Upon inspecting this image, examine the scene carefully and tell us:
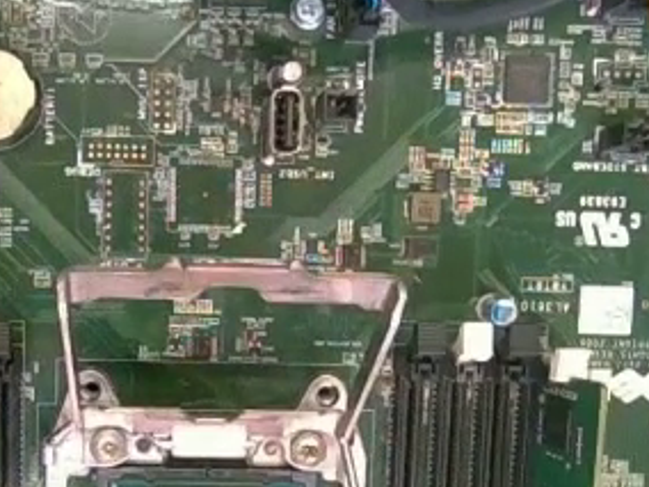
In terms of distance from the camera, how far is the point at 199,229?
8.35 inches

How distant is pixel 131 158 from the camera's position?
21.0cm

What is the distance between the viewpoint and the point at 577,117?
23.0 cm

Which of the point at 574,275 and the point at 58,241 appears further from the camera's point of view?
the point at 574,275

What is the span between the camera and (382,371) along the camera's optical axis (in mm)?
217

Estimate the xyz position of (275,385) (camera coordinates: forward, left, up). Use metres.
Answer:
(0.215, 0.012, -0.034)

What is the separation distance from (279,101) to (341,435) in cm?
7.8

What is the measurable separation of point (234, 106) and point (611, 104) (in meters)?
0.089

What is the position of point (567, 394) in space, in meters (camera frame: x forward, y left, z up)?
(0.206, -0.053, -0.034)

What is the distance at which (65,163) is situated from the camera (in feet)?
0.680

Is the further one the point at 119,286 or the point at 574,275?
the point at 574,275

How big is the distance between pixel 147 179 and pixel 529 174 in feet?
0.296

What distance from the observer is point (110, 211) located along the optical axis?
0.685 feet

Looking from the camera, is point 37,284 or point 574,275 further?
point 574,275

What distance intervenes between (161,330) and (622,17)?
0.427 ft

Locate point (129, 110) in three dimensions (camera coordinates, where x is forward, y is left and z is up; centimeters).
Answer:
(21.0, 4.5, 3.1)

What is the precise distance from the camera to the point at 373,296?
214 mm

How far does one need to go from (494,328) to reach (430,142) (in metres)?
0.046

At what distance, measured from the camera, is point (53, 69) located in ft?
0.680

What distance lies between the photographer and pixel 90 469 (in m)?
0.203

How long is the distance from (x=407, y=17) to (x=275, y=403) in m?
0.090
